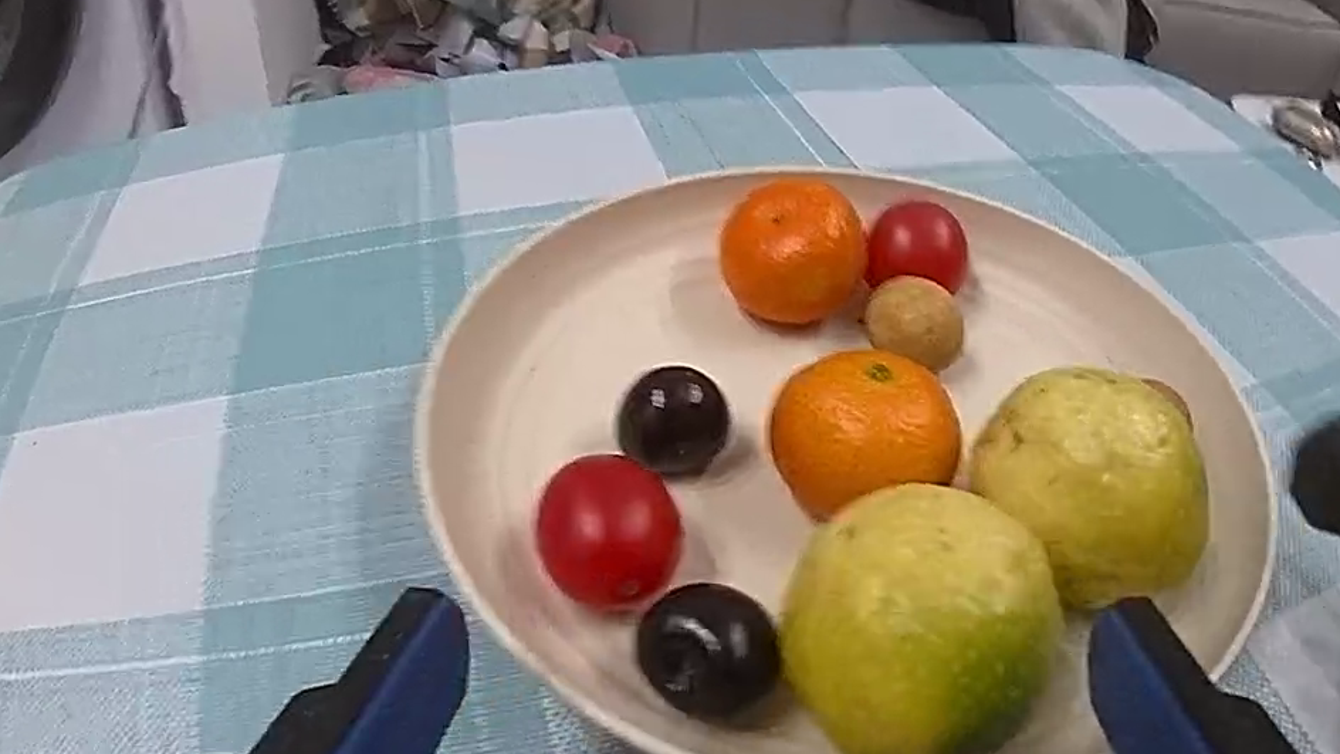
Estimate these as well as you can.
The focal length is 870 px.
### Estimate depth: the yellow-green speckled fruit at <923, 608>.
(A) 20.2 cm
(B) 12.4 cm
(B)

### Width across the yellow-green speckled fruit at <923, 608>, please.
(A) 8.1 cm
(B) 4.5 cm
(B)

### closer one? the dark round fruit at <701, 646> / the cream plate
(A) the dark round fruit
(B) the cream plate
(A)

